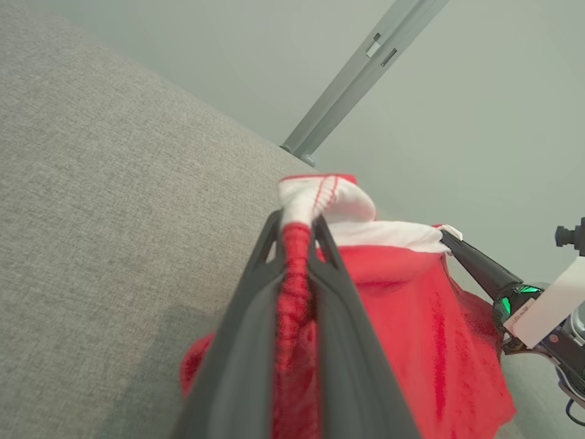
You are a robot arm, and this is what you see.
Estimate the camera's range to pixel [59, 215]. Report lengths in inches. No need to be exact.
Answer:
5 inches
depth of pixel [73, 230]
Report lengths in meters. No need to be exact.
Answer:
0.14 meters
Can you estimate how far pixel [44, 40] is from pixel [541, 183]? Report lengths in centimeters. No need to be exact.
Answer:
89 centimeters
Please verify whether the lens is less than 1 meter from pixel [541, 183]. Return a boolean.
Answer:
true
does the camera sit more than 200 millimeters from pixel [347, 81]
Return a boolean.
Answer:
true
